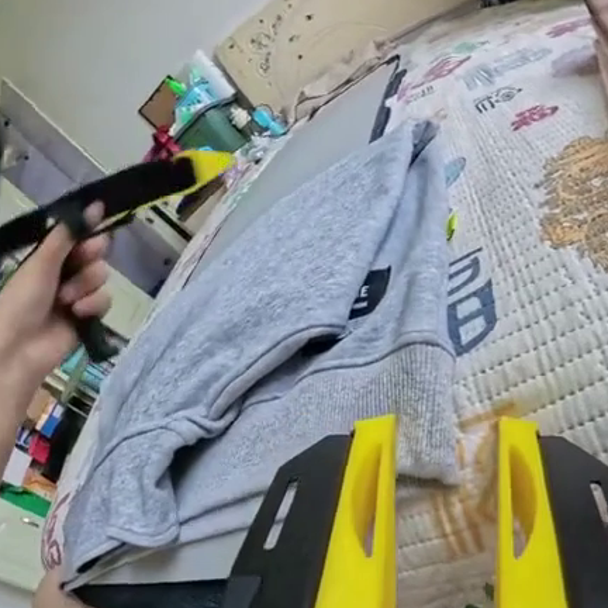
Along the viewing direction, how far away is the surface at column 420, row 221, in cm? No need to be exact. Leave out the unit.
34
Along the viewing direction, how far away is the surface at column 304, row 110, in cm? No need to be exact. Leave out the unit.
216
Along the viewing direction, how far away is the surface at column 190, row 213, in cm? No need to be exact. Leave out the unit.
270
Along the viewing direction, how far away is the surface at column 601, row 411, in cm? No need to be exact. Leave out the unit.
15
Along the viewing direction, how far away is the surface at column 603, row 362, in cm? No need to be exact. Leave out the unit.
16
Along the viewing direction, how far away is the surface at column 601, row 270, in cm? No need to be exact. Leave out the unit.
19
